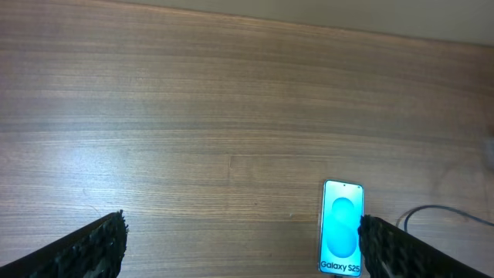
What distance along the pointing axis separates the jaws from the phone? [inches] Leave out the unit. Answer: 8
Left/right offset of the phone with respect to the end effector? [inches] Leave out the unit. Positive means left. Answer: -6
Up-down offset from the TCP line to the phone, per the wrist camera? [inches] Leave out the unit. Use signs: + is up. Answer: -11
